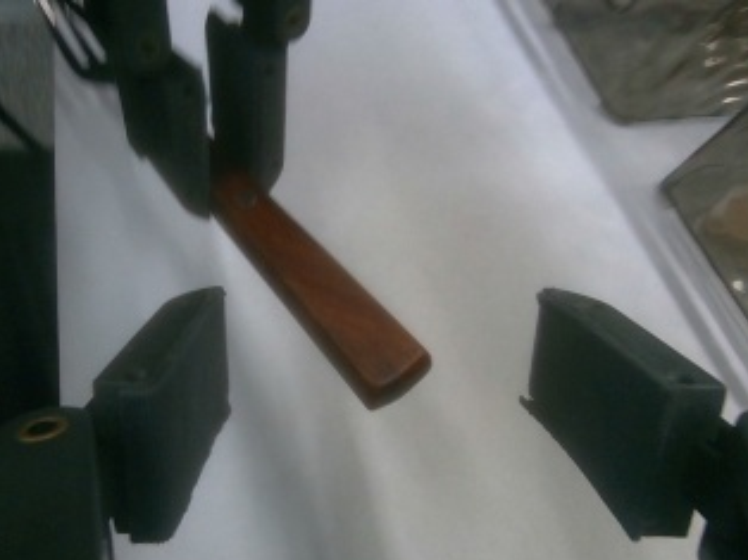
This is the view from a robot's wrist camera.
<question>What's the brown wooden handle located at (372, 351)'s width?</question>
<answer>about 1.4 centimetres</answer>
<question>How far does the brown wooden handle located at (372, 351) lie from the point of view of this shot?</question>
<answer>about 10.4 centimetres</answer>
